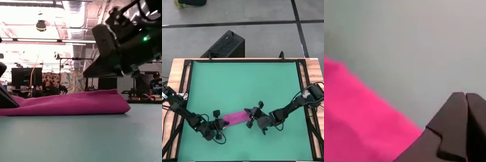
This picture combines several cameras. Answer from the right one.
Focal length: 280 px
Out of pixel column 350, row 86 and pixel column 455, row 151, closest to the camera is pixel column 455, row 151.
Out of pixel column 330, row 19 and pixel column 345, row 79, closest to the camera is pixel column 345, row 79.
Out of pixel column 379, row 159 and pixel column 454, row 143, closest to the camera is pixel column 454, row 143.
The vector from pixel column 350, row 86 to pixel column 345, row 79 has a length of 1.0 cm.
